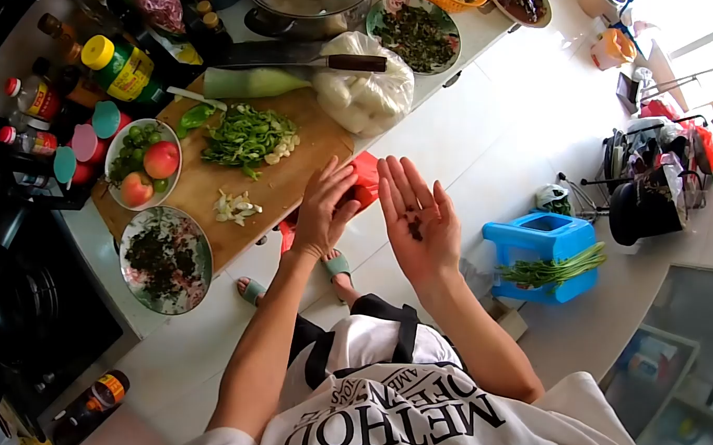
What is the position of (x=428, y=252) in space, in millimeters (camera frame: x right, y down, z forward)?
(82, 35, 359)

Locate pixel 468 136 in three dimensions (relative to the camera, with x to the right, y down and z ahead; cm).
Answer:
(59.2, -43.4, 156.0)

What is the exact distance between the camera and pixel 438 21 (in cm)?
59.1

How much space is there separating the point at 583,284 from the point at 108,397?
2.310 meters

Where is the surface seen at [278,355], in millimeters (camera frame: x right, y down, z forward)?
(-99, 177, 390)

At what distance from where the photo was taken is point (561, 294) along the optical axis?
1.072 metres

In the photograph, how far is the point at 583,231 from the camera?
1.088 m

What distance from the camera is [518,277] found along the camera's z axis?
3.680 feet

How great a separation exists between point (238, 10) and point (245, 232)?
1.596ft

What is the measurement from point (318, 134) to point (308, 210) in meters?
0.163

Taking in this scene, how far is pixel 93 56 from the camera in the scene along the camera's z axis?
1.014 ft

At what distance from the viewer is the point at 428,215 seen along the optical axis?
1.270 feet

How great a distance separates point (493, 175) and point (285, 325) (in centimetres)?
144.4

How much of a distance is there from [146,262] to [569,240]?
1.378m

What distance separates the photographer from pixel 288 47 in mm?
549

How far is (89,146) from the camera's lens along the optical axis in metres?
0.464

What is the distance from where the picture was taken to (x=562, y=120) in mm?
1614

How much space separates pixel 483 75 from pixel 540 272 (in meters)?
1.150
